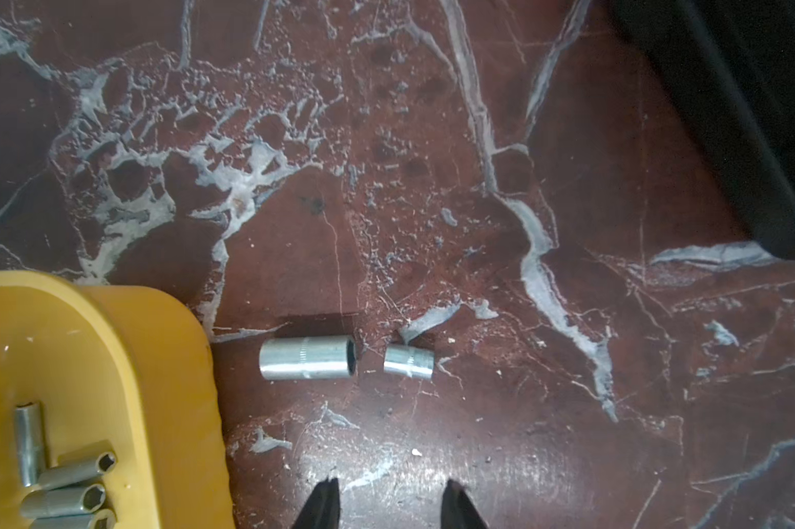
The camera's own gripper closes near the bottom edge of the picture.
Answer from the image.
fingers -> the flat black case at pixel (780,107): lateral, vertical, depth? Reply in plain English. That's 125 mm to the right, 90 mm up and 63 mm forward.
